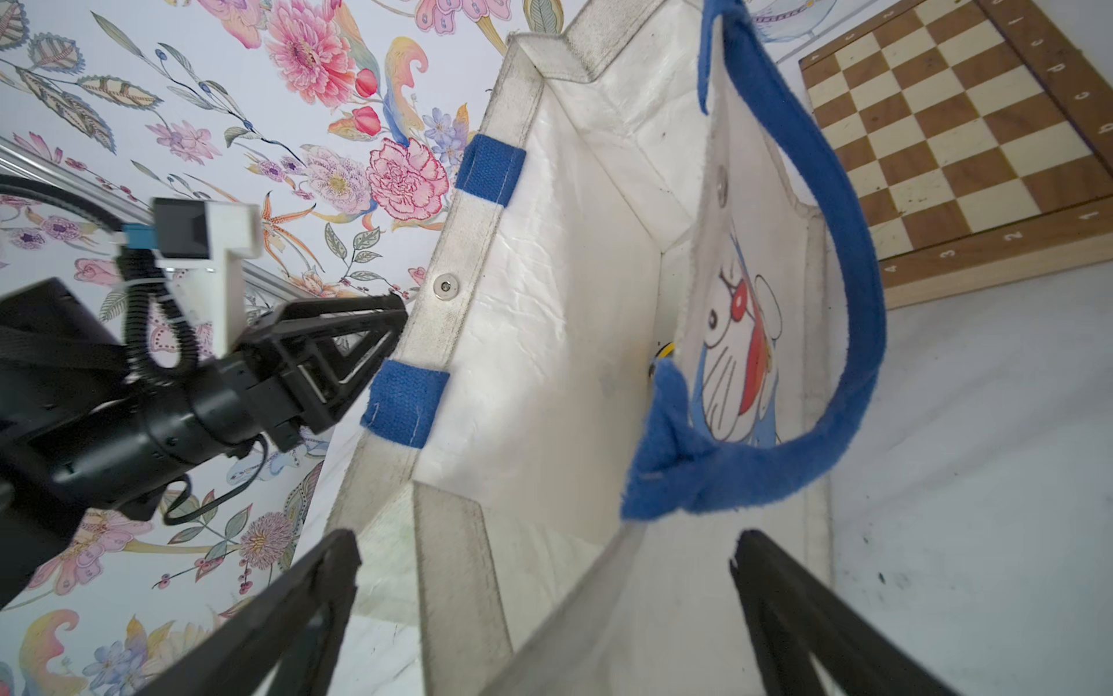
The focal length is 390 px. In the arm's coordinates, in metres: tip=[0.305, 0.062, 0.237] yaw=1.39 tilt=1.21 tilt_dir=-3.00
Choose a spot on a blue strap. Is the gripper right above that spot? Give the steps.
Blue strap: at (493, 160)
Going straight down, the gripper lands at: (787, 608)
Error right in the image ~ -0.046 m
Error up in the image ~ 0.211 m
Image right, in the arm's axes = (cos(yaw), sin(yaw)) = (cos(1.39), sin(1.39)) = (0.180, 0.984)
Image up, in the arm's axes = (-sin(yaw), cos(yaw)) = (-0.984, 0.180)
Move = error right * image right + error up * image up = -0.046 * (0.180, 0.984) + 0.211 * (-0.984, 0.180) = (-0.216, -0.007) m
Goal = tip + move = (0.305, 0.062) + (-0.216, -0.007) = (0.089, 0.055) m
Distance to move = sqrt((-0.216)**2 + (-0.007)**2) = 0.216 m
Lined up (within 0.02 m)? 0.216 >= 0.02, so no
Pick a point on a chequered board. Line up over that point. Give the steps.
Chequered board: at (964, 153)
Going straight down, the gripper lands at: (787, 608)
Error right in the image ~ 0.183 m
Error up in the image ~ 0.212 m
Image right, in the arm's axes = (cos(yaw), sin(yaw)) = (cos(1.39), sin(1.39)) = (0.180, 0.984)
Image up, in the arm's axes = (-sin(yaw), cos(yaw)) = (-0.984, 0.180)
Move = error right * image right + error up * image up = 0.183 * (0.180, 0.984) + 0.212 * (-0.984, 0.180) = (-0.176, 0.218) m
Goal = tip + move = (0.305, 0.062) + (-0.176, 0.218) = (0.129, 0.280) m
Distance to move = sqrt((-0.176)**2 + 0.218**2) = 0.280 m
Already lined up (within 0.02 m)? 0.280 >= 0.02, so no
